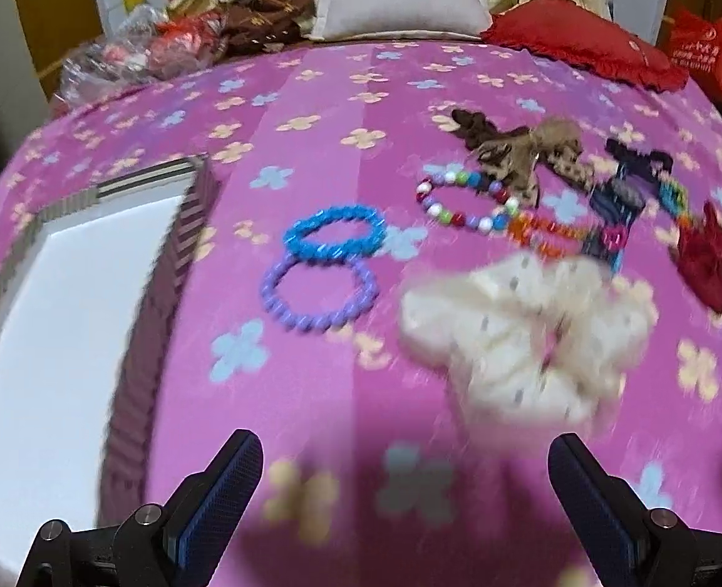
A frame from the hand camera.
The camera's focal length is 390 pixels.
[request] Between the point at [166, 46] and the point at [656, 468], which is nearer the lens?
[reply] point at [656, 468]
[request] Between the point at [332, 111] and the point at [525, 302], which is nearer the lens?
[reply] point at [525, 302]
[request] Between the point at [587, 91] and the point at [649, 359], which is nearer the lens?
[reply] point at [649, 359]
